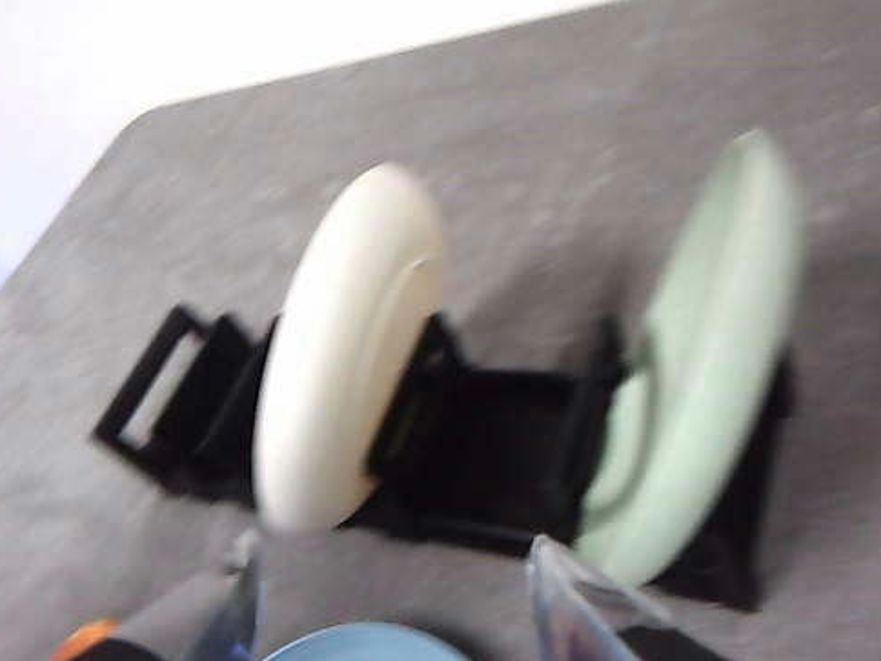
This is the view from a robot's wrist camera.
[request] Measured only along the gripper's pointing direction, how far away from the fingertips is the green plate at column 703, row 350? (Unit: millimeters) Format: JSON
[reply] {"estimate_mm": 117}
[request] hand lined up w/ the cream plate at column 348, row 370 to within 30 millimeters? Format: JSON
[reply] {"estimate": false}
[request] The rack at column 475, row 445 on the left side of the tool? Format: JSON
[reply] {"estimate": false}
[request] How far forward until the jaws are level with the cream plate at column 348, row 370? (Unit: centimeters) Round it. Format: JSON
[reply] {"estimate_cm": 22}
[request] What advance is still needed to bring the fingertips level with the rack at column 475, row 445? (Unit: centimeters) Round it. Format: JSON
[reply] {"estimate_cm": 32}
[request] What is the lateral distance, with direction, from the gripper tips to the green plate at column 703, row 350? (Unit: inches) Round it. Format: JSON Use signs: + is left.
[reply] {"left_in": -4}
